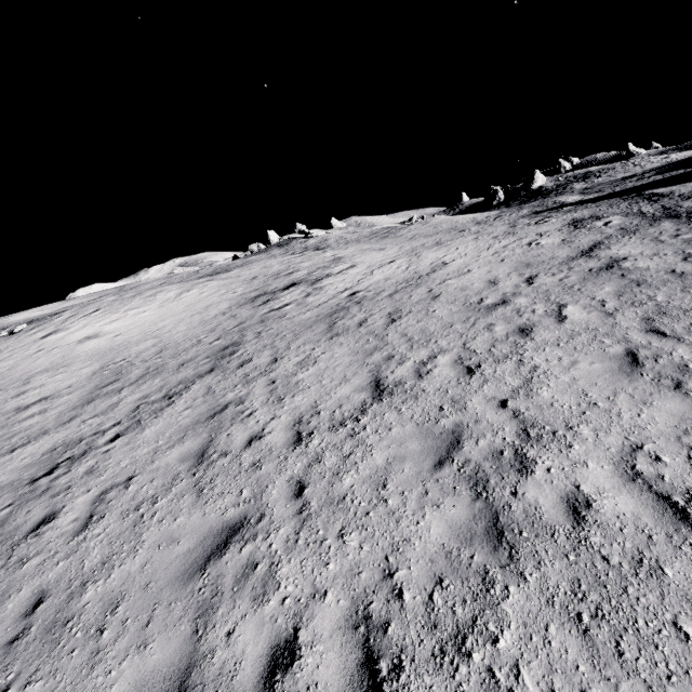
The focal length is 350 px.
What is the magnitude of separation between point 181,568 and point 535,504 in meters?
5.18

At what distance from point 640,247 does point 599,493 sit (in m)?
12.0

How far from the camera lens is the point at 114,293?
35.4 m

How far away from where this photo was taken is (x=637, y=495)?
14.9ft

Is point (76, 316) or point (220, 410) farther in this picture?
point (76, 316)

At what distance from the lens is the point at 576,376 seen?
22.7 feet

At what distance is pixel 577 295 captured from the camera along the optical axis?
10.1 meters

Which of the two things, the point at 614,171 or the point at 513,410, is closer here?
the point at 513,410

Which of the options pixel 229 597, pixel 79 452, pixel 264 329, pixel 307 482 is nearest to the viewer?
pixel 229 597

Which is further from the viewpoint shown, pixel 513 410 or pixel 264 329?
pixel 264 329

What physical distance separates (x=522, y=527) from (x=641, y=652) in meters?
1.45

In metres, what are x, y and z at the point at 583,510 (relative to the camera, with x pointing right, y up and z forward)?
(3.10, -2.16, 4.52)

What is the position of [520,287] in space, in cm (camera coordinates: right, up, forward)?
(589, 199, 1166)

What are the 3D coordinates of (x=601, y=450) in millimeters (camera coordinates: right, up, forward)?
(3897, -1590, 5273)

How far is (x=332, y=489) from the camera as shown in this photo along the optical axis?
5785 millimetres

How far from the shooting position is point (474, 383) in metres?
7.48

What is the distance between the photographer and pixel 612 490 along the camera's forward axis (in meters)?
4.68

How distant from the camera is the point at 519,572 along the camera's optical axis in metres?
4.06

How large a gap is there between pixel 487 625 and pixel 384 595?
1.15 m

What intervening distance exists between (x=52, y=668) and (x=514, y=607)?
5.62m

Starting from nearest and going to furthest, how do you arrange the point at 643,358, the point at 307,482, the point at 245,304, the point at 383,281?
the point at 307,482
the point at 643,358
the point at 383,281
the point at 245,304

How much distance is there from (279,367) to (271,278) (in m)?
12.7

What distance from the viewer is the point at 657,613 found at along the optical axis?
345 centimetres
